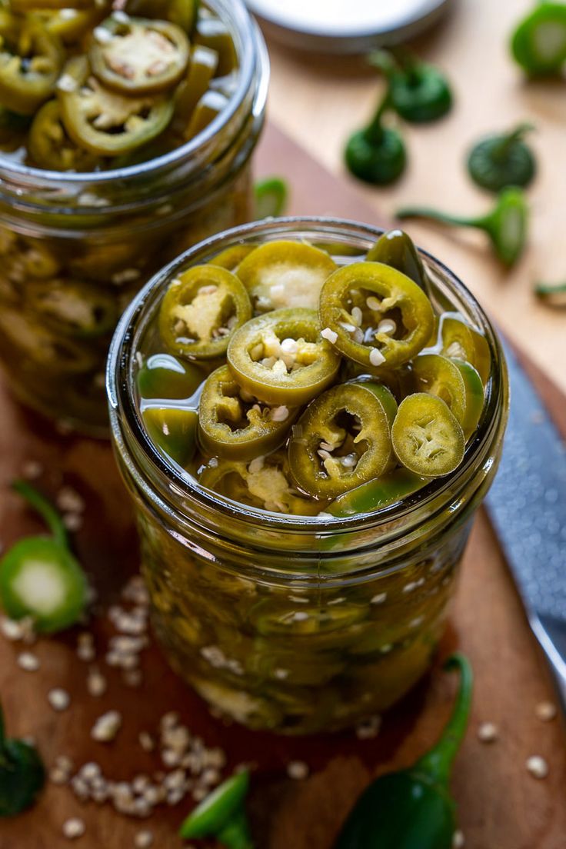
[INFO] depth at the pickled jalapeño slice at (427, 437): 0.346 metres
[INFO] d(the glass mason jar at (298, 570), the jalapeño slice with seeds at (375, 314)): 0.060 metres
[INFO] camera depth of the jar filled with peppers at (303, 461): 0.351 metres
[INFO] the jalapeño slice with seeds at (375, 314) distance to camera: 0.362 metres
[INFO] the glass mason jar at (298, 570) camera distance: 0.355 metres
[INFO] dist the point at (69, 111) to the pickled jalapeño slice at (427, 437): 0.142 metres
